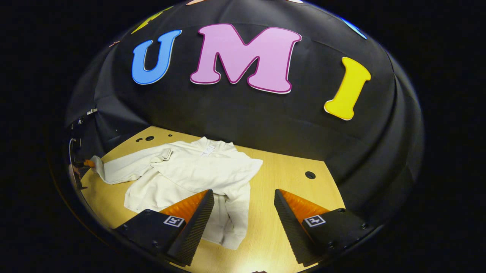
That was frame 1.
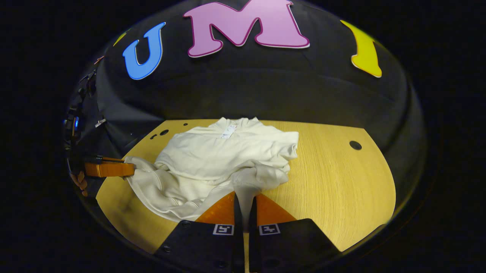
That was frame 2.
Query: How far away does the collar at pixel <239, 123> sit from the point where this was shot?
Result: 508 mm
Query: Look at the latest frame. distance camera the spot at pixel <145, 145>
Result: 472 mm
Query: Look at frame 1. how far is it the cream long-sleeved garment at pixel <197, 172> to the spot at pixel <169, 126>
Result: 420 mm
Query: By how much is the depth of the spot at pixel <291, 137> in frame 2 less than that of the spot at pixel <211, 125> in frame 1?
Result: 191 mm
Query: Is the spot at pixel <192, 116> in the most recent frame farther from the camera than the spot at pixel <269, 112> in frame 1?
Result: yes
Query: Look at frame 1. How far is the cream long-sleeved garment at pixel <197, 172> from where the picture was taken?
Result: 402 mm
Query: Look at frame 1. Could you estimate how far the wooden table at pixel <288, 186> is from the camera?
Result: 422 mm
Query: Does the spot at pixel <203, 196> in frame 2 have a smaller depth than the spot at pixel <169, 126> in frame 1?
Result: yes
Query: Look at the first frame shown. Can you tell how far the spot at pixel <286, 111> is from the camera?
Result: 423 mm
